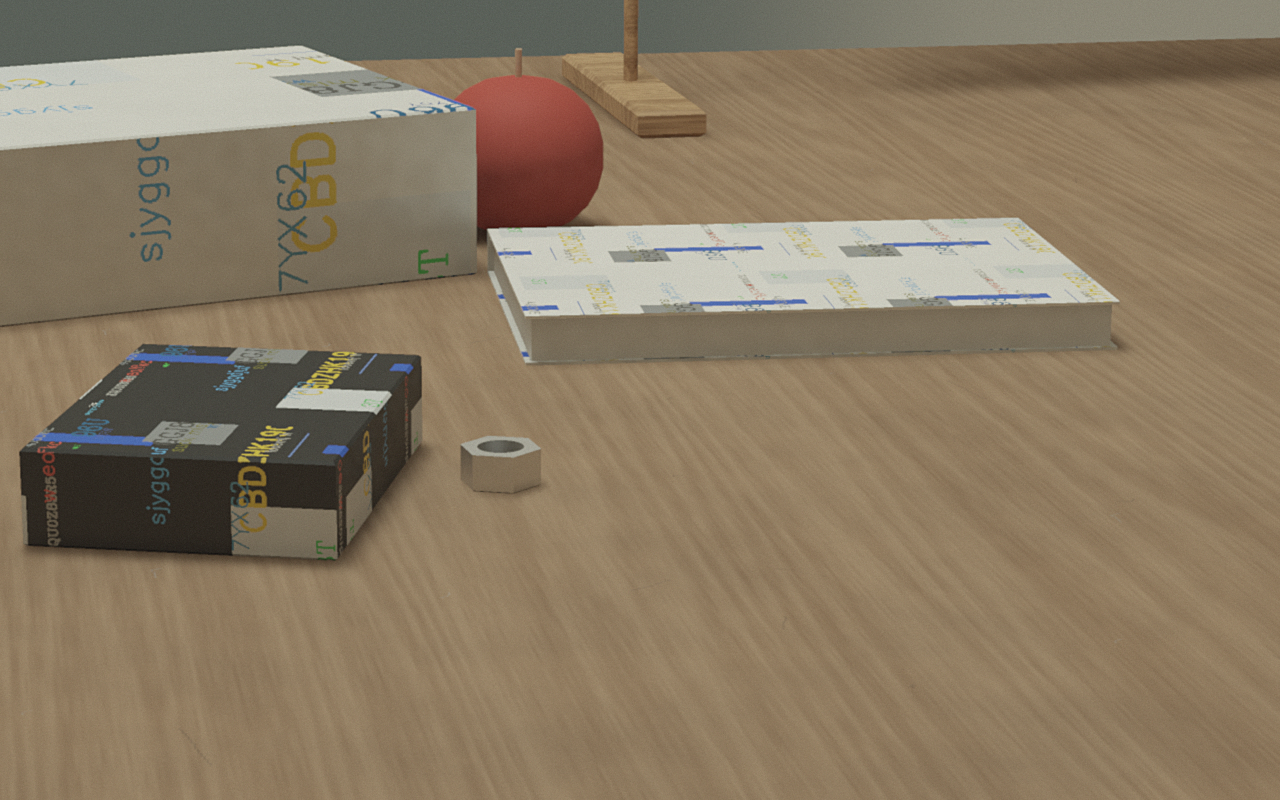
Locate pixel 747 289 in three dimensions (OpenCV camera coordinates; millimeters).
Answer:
(34, -35, 1013)

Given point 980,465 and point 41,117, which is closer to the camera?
point 980,465

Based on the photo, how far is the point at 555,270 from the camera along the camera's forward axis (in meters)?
1.037

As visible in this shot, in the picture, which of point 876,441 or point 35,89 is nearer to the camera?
point 876,441

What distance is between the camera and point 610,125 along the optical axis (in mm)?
1382

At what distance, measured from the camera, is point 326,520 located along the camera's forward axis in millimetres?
788

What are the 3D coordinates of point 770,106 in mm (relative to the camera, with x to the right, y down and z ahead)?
(59, -132, 1431)

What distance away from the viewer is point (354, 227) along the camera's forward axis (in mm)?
1073

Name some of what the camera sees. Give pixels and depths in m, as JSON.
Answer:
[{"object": "box", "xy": [224, 452], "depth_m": 0.792}]

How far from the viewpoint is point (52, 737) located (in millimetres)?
674

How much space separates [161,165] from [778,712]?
41.5cm

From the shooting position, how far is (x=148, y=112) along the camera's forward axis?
3.510 feet

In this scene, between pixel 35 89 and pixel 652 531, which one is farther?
pixel 35 89

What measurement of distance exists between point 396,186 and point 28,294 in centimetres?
13.2

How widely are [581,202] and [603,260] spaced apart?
0.102m

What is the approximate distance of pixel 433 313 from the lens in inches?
41.13

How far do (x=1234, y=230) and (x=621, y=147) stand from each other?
0.277m

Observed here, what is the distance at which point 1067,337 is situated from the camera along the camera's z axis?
3.291 ft
